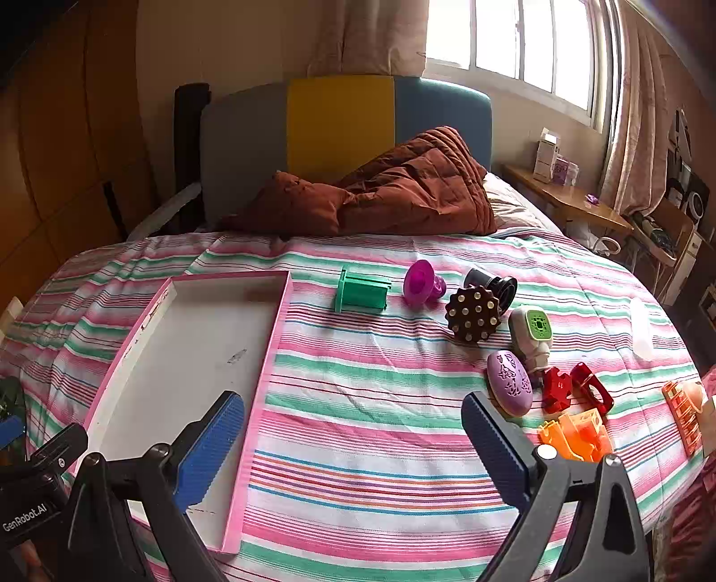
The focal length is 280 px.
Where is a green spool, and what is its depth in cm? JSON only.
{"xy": [364, 293], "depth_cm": 31.8}
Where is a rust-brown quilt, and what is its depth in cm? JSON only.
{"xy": [394, 188], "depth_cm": 45.3}
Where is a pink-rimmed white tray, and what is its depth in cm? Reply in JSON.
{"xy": [201, 351], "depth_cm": 27.3}
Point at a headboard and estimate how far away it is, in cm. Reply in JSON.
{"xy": [340, 126], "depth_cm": 79.4}
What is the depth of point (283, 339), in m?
0.289
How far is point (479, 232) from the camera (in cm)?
49.5
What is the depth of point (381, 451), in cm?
20.3
